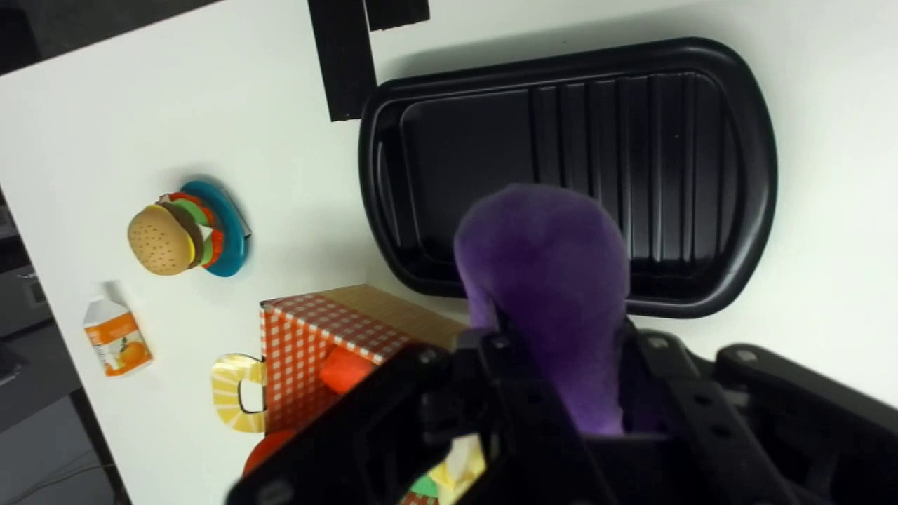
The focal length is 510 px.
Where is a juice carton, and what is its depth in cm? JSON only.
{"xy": [118, 337], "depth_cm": 64.6}
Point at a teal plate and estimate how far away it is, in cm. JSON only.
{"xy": [234, 227], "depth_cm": 49.5}
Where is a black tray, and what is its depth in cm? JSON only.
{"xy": [755, 175], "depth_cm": 27.0}
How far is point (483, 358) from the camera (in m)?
0.121
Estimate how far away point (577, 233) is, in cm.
14.9
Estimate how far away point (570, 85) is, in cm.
31.5
